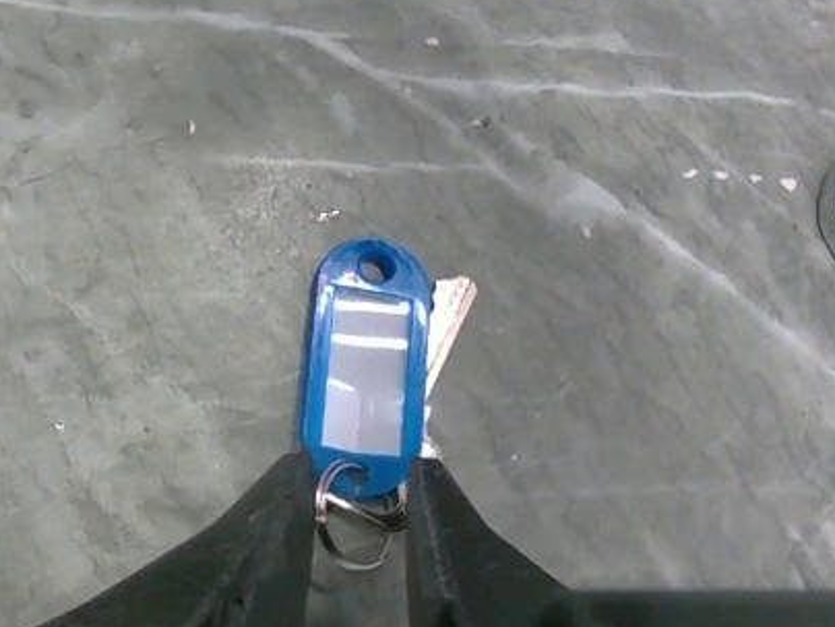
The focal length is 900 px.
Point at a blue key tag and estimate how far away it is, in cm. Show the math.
Pixel: (362, 394)
Endpoints: (357, 498), (373, 238)
Size in the image = √((373 - 357)² + (498 - 238)²) = 260 px
Physical size ≈ 4.8 cm
Distance from the camera = focal length × physical size / size in the image = 900 × 4.8 / 260 = 16.6 cm
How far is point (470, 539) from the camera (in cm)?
10.1
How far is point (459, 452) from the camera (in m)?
0.167
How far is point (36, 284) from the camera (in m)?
0.148
